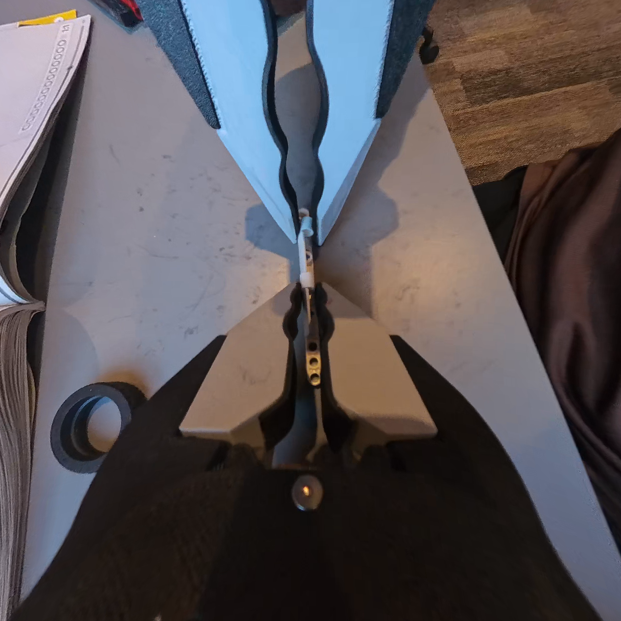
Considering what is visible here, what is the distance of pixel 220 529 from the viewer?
0.045 m

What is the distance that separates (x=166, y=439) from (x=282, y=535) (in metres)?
0.036

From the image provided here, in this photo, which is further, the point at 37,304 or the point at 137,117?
the point at 137,117

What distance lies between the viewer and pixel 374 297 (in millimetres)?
152

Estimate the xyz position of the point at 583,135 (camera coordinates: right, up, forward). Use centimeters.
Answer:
(97.8, 62.6, 93.3)

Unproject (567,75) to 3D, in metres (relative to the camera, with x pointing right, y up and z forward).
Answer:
(0.980, 0.895, 0.992)

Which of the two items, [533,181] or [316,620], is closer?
[316,620]

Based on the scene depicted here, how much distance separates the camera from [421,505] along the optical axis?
48mm

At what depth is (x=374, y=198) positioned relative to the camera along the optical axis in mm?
166

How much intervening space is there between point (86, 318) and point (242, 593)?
17.8cm

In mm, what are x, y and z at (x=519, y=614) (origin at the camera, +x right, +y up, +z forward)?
(30, -43, 37)

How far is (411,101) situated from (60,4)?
316 millimetres

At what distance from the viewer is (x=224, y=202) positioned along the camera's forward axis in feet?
0.564

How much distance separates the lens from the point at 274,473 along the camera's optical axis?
0.053m

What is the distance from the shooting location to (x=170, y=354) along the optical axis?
0.151m

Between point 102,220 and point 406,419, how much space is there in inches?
8.46

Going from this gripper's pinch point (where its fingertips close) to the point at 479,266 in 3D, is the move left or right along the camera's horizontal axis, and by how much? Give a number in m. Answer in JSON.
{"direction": "right", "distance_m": 0.099}

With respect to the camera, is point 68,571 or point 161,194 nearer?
point 68,571

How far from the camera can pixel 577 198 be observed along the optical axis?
0.200 m

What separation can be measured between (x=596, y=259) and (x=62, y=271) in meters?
0.348

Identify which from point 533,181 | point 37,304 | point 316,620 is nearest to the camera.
point 316,620

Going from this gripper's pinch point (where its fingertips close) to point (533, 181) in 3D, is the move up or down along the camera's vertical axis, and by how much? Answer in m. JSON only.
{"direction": "up", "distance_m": 0.112}

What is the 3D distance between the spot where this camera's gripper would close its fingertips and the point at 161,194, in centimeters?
12.1

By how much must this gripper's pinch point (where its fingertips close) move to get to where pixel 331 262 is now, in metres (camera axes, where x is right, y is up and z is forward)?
(0.013, 0.014, 0.006)

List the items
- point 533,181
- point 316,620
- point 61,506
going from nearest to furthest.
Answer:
point 316,620 < point 61,506 < point 533,181

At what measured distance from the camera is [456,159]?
0.552 ft

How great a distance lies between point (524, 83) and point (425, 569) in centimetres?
154.2
